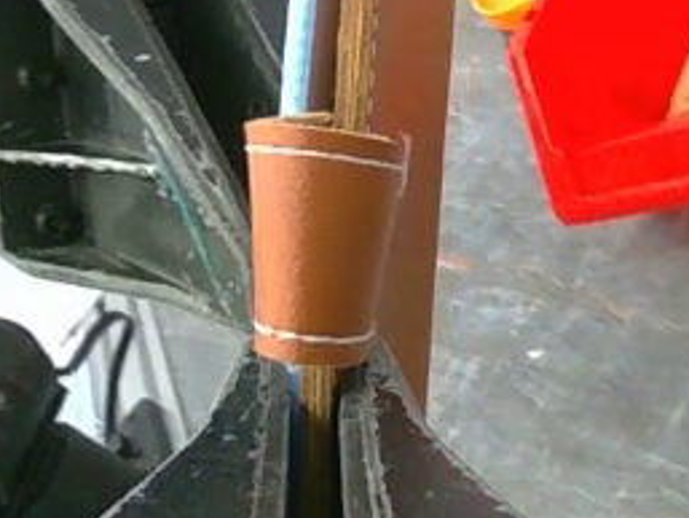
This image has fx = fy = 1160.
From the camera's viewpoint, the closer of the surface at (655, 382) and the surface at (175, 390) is the surface at (655, 382).
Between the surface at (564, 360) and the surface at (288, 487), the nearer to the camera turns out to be the surface at (288, 487).
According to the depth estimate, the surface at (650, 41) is 45.2 cm from the camera.
